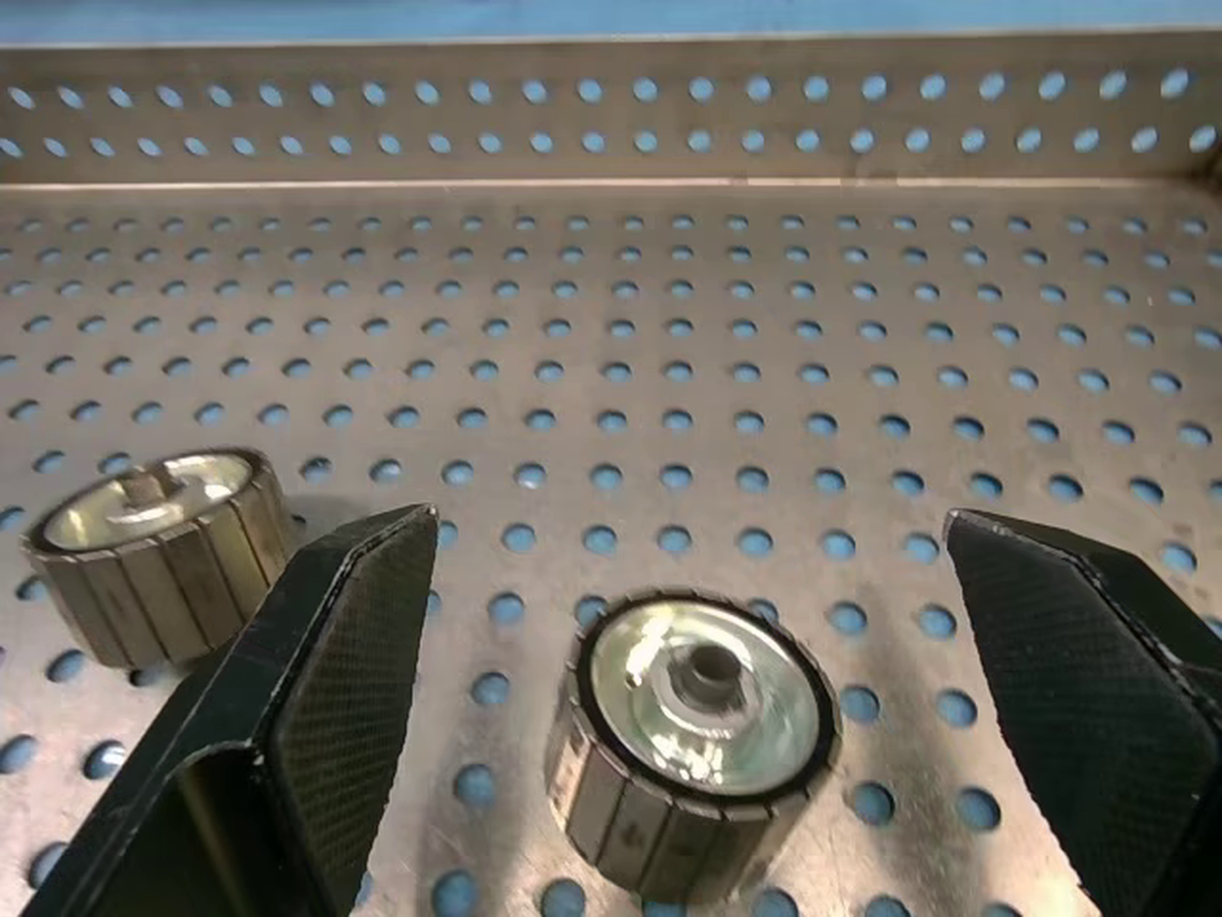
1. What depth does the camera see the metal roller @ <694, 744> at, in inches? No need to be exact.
Approx. 4 inches
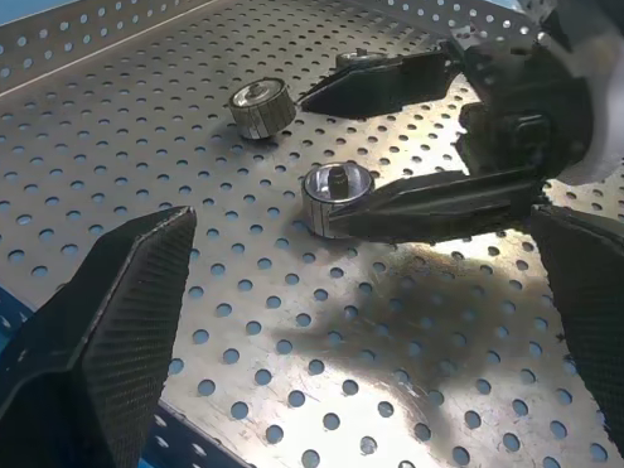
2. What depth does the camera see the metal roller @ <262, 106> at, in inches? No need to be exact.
Approx. 11 inches
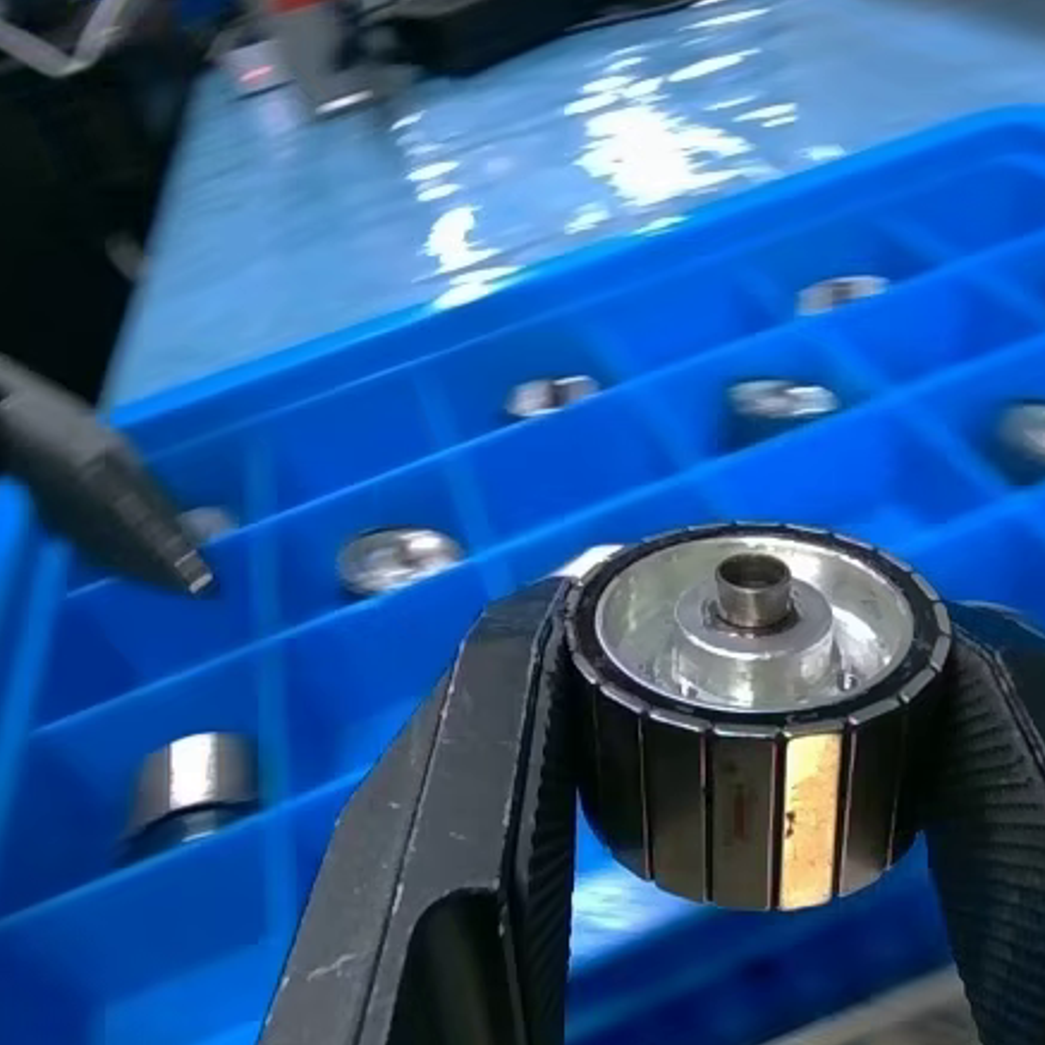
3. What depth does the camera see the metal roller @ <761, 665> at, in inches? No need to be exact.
Approx. 3 inches
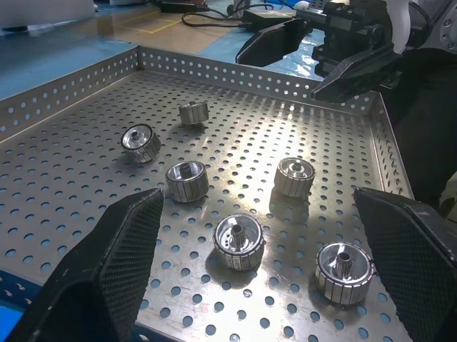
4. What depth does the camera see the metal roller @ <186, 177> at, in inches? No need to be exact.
Approx. 10 inches
